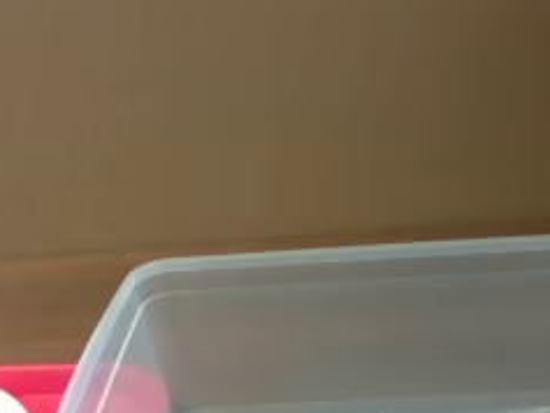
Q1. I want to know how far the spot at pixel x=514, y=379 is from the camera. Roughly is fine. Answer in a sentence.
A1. The camera is 37 cm from the spot at pixel x=514, y=379.

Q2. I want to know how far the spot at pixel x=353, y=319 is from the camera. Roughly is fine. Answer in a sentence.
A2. The camera is 36 cm from the spot at pixel x=353, y=319.

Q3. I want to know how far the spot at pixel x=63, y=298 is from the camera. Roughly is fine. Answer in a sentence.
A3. The camera is 56 cm from the spot at pixel x=63, y=298.

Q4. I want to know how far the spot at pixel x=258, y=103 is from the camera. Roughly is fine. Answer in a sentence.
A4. The camera is 58 cm from the spot at pixel x=258, y=103.

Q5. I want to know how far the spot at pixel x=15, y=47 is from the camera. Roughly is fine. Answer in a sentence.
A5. The camera is 57 cm from the spot at pixel x=15, y=47.

